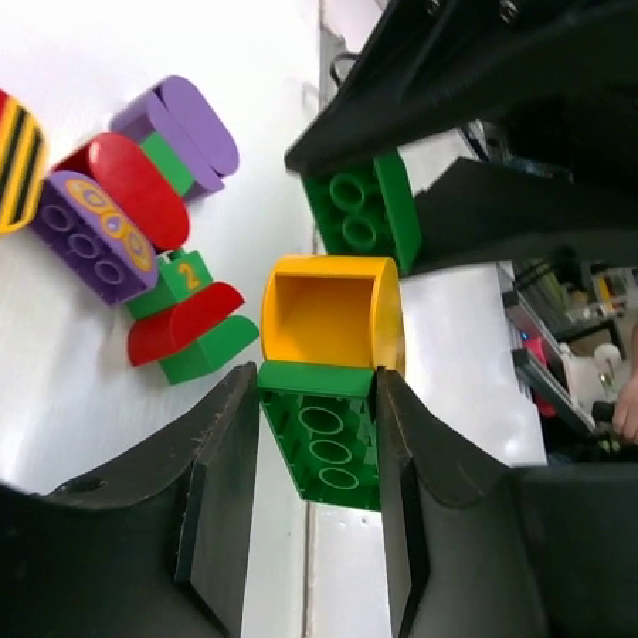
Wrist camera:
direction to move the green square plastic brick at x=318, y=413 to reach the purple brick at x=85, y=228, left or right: left
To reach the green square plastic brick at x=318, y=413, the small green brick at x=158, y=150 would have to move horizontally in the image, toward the right.
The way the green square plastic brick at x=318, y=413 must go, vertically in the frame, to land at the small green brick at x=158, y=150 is up.
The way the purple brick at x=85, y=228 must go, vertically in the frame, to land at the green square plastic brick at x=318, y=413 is down.
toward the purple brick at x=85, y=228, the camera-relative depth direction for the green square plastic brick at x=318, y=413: farther
